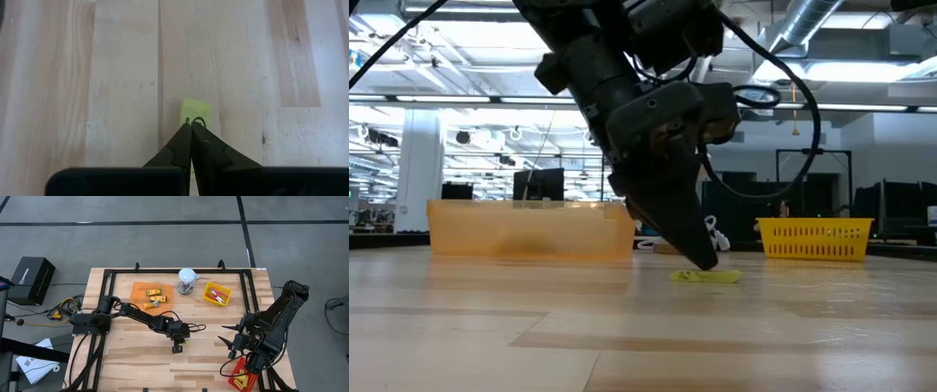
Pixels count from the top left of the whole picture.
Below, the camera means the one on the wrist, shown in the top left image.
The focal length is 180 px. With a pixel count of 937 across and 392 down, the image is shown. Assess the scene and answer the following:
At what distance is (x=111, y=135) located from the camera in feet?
0.366

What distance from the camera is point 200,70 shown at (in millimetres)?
131

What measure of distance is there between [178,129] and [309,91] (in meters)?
0.116

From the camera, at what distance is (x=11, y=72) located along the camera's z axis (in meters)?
0.107

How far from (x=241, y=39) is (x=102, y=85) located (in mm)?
112

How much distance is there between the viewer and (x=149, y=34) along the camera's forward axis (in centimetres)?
12.8

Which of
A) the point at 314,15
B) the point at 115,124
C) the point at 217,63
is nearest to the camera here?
the point at 115,124

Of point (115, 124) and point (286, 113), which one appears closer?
point (115, 124)

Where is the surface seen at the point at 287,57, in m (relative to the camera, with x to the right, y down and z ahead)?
(0.095, -0.036, 0.148)

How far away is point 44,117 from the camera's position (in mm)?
106

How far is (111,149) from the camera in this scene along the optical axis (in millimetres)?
110

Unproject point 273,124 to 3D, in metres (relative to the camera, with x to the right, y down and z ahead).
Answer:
(0.076, 0.019, 0.135)

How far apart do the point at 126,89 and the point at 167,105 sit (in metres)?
0.029

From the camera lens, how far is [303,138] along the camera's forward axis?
0.452 ft

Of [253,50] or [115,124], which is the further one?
[253,50]

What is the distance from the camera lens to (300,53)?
152mm

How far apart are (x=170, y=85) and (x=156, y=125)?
0.029 meters
